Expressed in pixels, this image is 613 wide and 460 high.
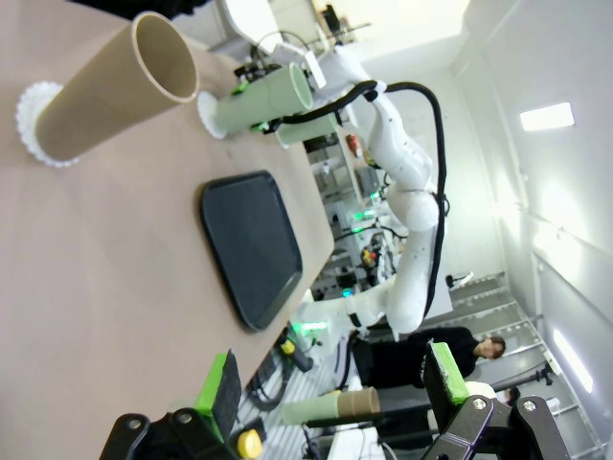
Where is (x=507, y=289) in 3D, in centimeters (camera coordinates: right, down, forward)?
(311.6, 84.5, 476.2)

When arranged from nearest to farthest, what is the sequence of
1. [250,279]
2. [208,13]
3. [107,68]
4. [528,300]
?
[107,68]
[250,279]
[208,13]
[528,300]

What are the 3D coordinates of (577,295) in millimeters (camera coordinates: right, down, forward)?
(2959, 658, 2958)

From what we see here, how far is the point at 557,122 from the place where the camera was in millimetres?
2457

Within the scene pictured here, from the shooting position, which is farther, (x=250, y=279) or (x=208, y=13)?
(x=208, y=13)

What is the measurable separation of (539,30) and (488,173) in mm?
2525

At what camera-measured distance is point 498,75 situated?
327.4 centimetres

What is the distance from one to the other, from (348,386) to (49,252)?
4.044ft

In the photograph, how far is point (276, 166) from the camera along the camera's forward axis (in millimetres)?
879

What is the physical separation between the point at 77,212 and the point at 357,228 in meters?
2.268

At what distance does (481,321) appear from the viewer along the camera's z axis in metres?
4.576

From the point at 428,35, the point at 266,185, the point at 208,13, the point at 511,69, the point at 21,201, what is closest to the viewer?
the point at 21,201

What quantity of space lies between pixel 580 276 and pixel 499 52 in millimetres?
2538

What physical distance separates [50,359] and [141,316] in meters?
0.128

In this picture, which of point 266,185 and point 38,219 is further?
point 266,185

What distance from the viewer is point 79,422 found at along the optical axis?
0.760ft

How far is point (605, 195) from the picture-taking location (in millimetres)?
2117

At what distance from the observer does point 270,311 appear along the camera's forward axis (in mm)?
630

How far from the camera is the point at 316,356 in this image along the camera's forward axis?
107.4 cm

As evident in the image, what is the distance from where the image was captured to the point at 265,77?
1.867 feet

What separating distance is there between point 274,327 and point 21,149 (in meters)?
0.515

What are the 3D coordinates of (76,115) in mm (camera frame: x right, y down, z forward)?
(-195, -101, 237)

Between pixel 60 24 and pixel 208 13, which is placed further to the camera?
pixel 208 13
